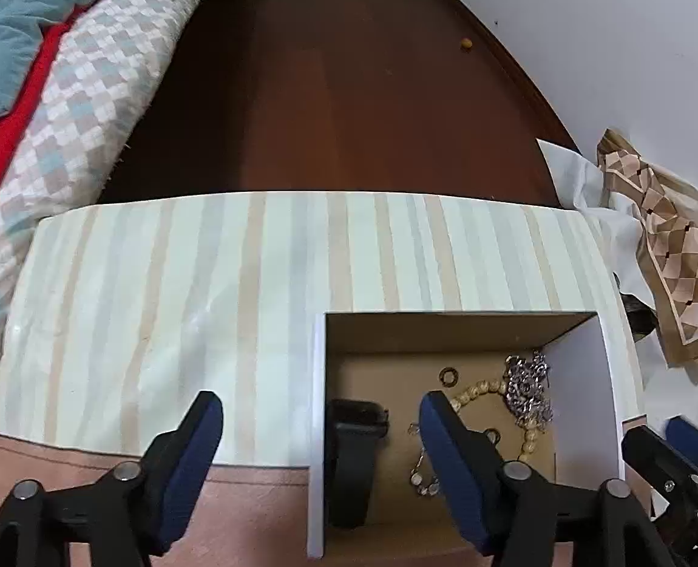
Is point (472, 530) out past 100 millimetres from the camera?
No

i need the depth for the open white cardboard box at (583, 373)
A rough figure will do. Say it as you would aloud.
Two hundred six millimetres

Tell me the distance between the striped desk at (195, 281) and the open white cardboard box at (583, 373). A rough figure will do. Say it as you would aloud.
Two hundred eighty-one millimetres

